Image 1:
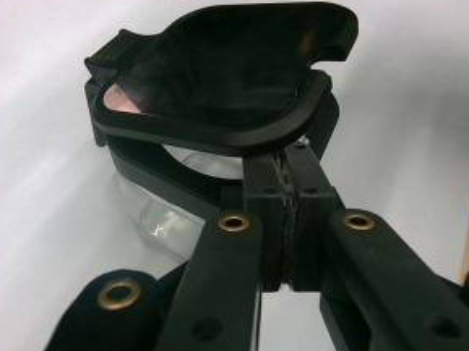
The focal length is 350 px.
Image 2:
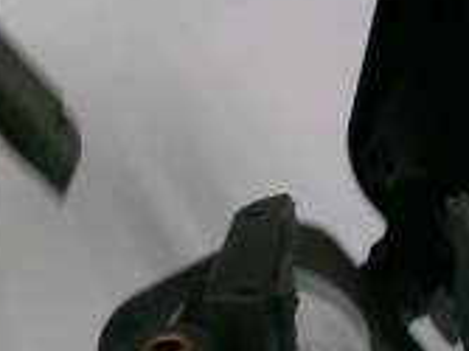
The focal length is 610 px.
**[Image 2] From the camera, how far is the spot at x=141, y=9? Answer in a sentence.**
The distance between the lens and the spot at x=141, y=9 is 41.7 centimetres.

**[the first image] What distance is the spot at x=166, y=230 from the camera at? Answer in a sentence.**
The distance between the camera and the spot at x=166, y=230 comes out to 17.9 centimetres.

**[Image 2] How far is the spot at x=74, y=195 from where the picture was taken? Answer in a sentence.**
The distance from the camera to the spot at x=74, y=195 is 31.9 centimetres.

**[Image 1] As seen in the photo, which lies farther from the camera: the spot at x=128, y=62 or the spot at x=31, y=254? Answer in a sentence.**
Of the spot at x=128, y=62 and the spot at x=31, y=254, the camera is farther from the spot at x=31, y=254.

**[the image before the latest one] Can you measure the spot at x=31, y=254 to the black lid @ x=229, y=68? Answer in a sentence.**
The distance of the spot at x=31, y=254 from the black lid @ x=229, y=68 is about 13.7 centimetres.

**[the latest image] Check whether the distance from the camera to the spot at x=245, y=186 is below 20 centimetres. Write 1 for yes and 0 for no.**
0

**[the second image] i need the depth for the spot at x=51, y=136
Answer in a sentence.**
The spot at x=51, y=136 is at a depth of 15.4 centimetres.

